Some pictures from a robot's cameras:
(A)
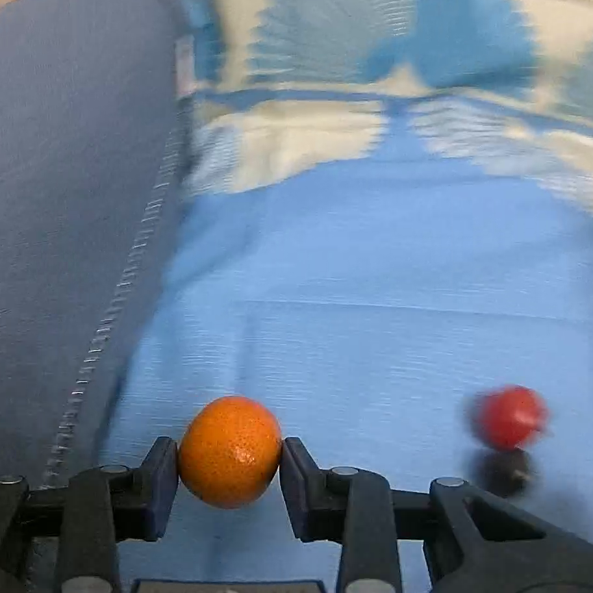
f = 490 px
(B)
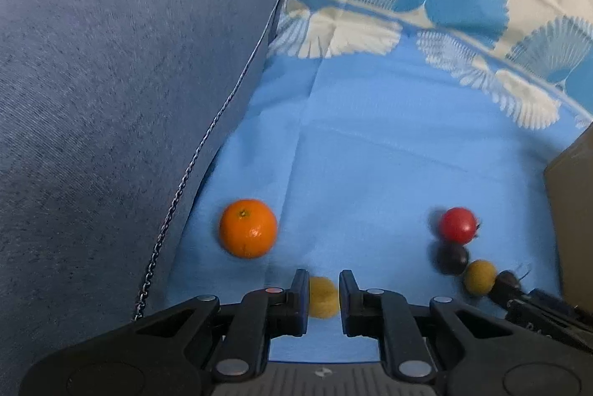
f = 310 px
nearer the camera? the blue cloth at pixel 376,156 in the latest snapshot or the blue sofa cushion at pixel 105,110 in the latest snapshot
the blue sofa cushion
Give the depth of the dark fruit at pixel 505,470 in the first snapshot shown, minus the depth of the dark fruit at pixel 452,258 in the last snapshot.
-1.3 in
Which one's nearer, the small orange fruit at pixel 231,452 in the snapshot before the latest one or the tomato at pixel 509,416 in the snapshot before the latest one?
the small orange fruit
